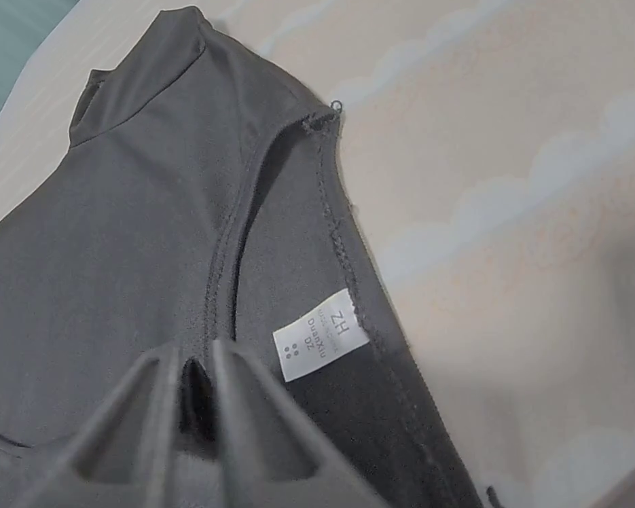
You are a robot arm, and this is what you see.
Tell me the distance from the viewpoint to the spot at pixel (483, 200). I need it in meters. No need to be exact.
Around 0.11 m.
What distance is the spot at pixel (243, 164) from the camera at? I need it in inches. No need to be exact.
Depth: 6 in.
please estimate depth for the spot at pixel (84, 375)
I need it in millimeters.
Close to 159 mm.
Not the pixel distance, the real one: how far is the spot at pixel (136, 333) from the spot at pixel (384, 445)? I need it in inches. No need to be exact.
About 5 in.
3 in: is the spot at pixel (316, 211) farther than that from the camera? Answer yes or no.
Yes
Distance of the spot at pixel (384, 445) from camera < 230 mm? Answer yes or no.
Yes
